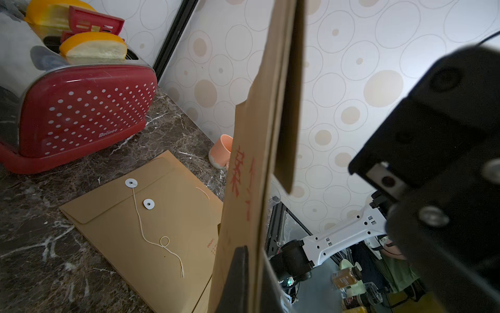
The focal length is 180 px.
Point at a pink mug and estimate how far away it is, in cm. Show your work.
Position in the image: (219, 153)
Opposite edges: (216, 167), (224, 134)
Apparent span = sqrt((224 - 216)**2 + (167 - 134)**2) = 34 px
Actual span ~ 11.6 cm
Depth = focal length * actual span / apparent span = 180 * 11.6 / 34 = 61.4 cm
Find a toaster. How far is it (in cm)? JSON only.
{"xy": [73, 106], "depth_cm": 27.2}
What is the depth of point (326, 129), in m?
0.651
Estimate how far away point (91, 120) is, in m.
0.320
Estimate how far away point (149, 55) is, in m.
0.663
